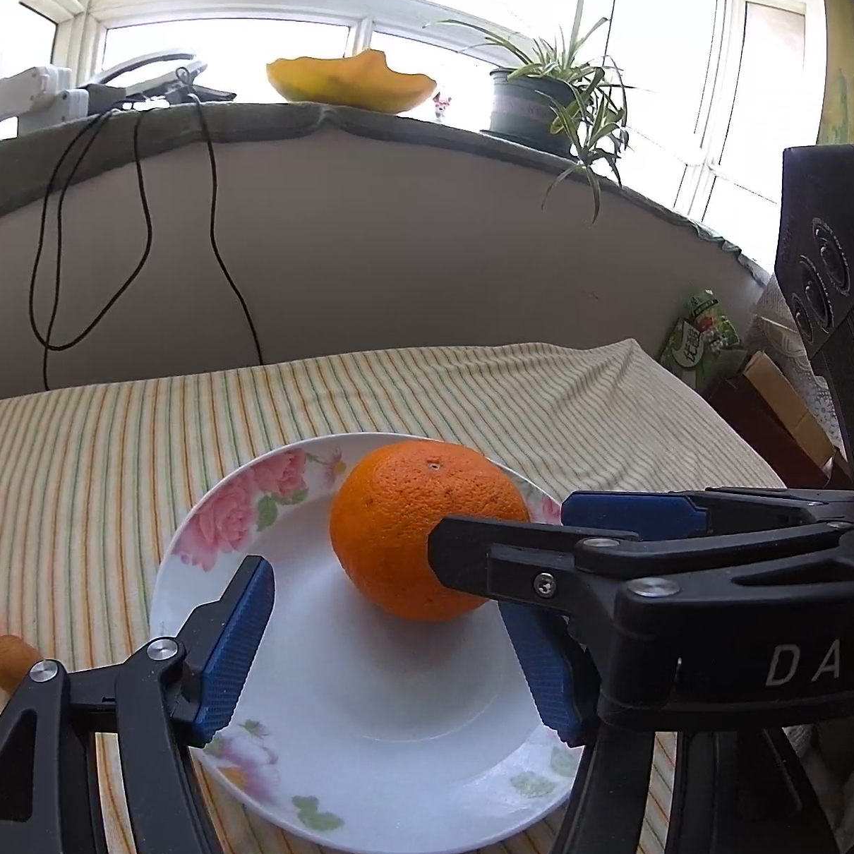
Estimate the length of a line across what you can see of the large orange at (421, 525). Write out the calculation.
Physical span ≈ 6.6 cm
Opposite edges: (379, 605), (464, 447)
Apparent span = √((464 − 379)² + (605 − 447)²) = 179 px
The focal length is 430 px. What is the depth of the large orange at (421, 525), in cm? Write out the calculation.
Distance from the camera = focal length × physical span ÷ apparent span = 430 × 6.6 ÷ 179 = 15.9 cm
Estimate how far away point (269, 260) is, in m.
0.383
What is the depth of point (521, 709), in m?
0.132
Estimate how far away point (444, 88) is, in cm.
87.5
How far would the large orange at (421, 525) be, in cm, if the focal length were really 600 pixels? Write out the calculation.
Distance from the camera = focal length × physical span ÷ apparent span = 600 × 6.6 ÷ 179 = 22.1 cm
